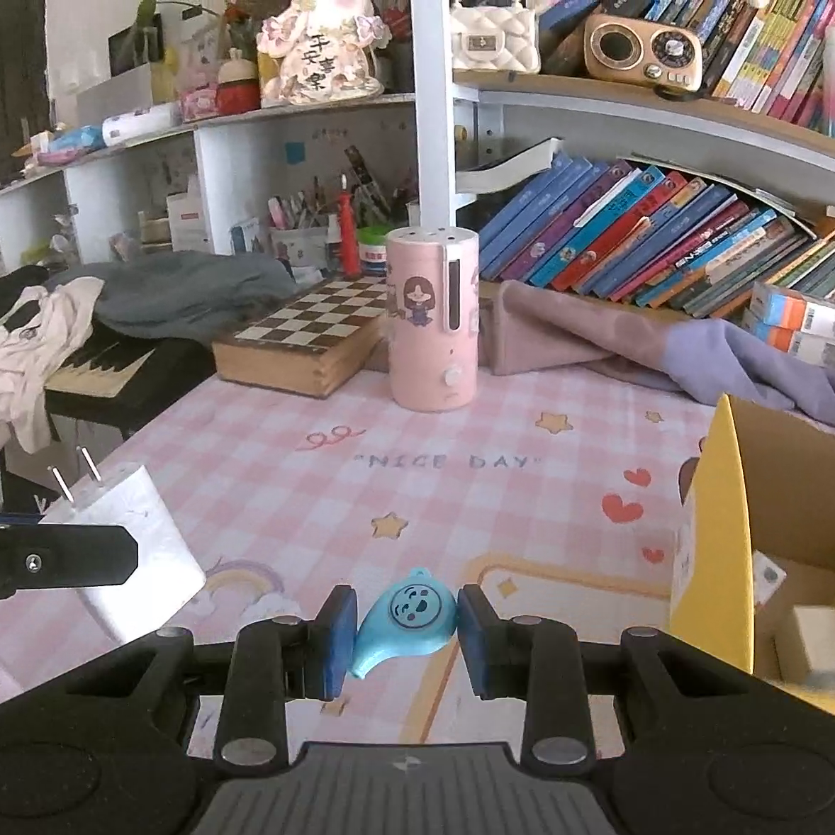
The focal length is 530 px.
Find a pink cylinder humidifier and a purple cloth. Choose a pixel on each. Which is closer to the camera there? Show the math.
Pink cylinder humidifier: at (432, 327), depth: about 44.6 cm
Purple cloth: at (670, 355), depth: about 49.9 cm
Comparison: 44.6 < 49.9
Closer to the camera: pink cylinder humidifier
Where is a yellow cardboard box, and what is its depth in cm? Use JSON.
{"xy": [705, 539], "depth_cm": 25.8}
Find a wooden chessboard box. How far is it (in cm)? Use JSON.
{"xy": [308, 334], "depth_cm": 54.1}
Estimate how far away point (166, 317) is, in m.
0.611
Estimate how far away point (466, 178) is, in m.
0.577
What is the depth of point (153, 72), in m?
0.787
